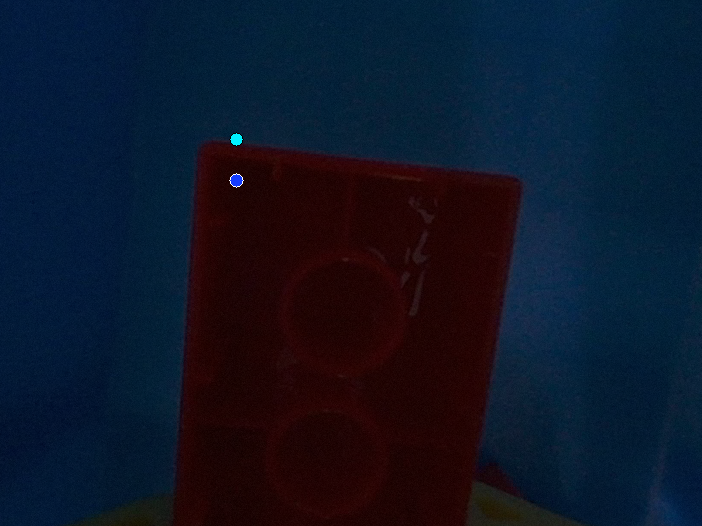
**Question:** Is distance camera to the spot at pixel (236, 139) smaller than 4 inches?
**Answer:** No

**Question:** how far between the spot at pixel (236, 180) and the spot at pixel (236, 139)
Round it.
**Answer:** 3 inches

